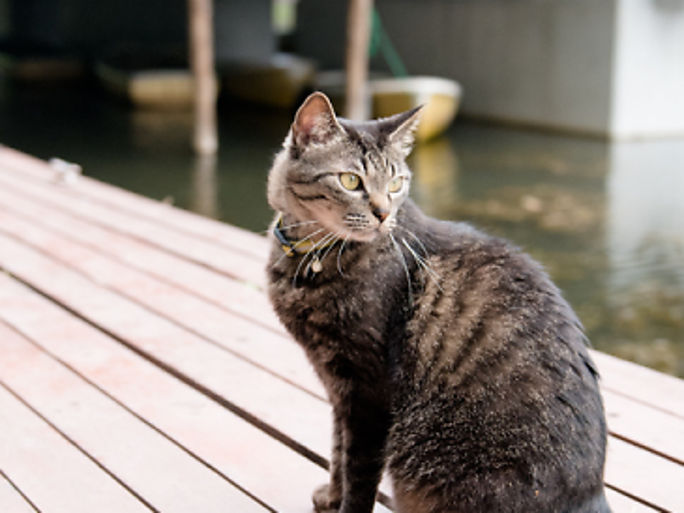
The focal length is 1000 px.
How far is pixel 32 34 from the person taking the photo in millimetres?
26422

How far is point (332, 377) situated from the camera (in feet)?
6.20

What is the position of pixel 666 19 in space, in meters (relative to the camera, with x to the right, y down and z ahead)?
(4.08, -2.98, 12.49)

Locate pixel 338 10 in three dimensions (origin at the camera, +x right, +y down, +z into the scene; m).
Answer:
(-0.06, -4.15, 16.73)

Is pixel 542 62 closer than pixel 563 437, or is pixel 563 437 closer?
pixel 563 437

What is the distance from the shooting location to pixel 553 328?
1868 millimetres

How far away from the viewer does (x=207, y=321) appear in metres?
3.24

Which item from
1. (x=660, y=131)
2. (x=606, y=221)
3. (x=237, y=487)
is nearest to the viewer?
(x=237, y=487)

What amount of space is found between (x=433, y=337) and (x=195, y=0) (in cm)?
1019

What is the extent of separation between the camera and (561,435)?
5.82ft

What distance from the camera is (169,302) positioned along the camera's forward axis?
344 cm

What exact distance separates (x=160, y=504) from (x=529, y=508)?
2.52 ft

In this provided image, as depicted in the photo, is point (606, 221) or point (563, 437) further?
point (606, 221)

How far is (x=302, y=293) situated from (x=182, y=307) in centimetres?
154

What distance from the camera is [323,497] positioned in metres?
2.06

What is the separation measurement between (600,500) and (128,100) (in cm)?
1519

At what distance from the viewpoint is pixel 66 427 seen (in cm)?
244

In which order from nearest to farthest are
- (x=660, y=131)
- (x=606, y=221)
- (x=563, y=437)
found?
1. (x=563, y=437)
2. (x=606, y=221)
3. (x=660, y=131)

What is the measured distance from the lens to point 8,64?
2011 cm

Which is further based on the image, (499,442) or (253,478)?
(253,478)

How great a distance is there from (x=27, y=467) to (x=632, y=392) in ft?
5.12

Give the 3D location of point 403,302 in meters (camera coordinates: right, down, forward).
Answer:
(0.12, 0.09, 1.90)

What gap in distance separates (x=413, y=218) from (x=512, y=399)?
435 millimetres
